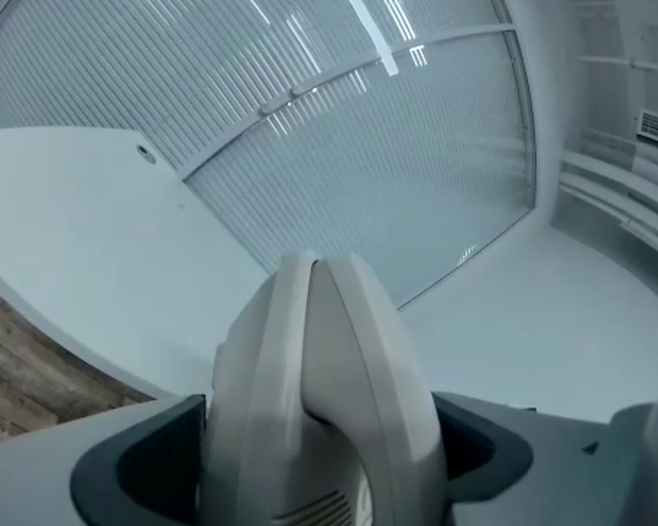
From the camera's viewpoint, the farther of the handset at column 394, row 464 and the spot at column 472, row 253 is the spot at column 472, row 253.
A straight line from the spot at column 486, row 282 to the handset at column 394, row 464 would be 152 cm long.
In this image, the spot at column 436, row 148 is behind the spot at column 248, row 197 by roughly 11 cm.
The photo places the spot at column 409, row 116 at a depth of 74 cm.
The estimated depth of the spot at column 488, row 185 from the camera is 100 cm.
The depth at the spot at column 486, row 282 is 121 cm.
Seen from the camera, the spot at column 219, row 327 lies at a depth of 35 cm.
